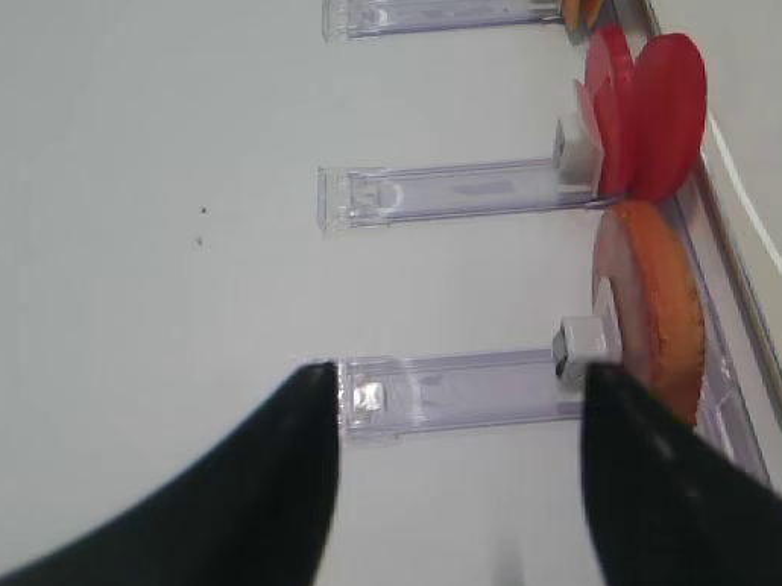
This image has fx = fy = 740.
Input: Does aligning the hand with the tomato slices seen at (650, 119) involve moving right?
[A] No
[B] Yes
Output: [B]
Input: distance from camera to the tomato slices seen at (650, 119)?
[A] 11 centimetres
[B] 35 centimetres
[C] 19 centimetres
[D] 62 centimetres
Output: [B]
